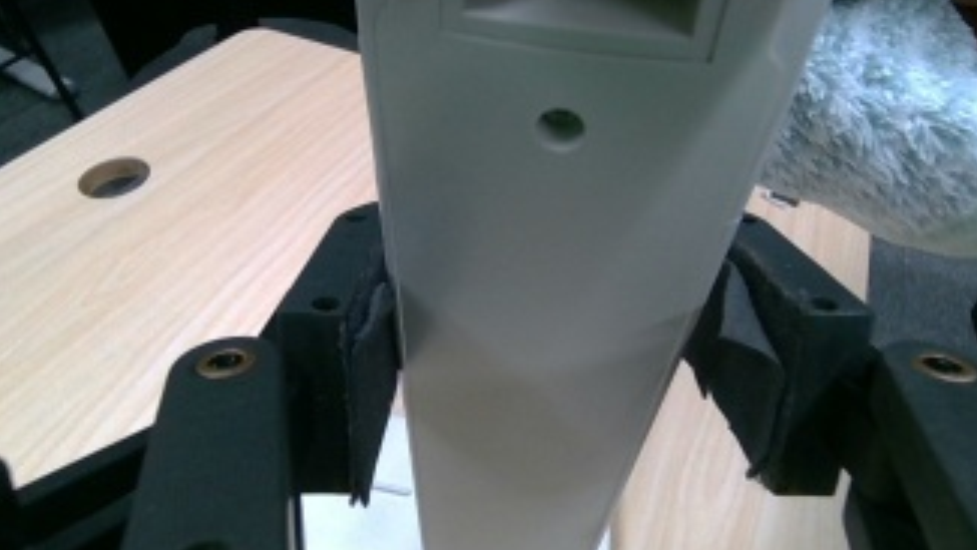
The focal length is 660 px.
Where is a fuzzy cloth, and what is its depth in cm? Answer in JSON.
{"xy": [921, 145], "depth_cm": 12.1}
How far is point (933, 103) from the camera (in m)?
0.120
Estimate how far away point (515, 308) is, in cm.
8.2
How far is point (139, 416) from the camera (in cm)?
33.9
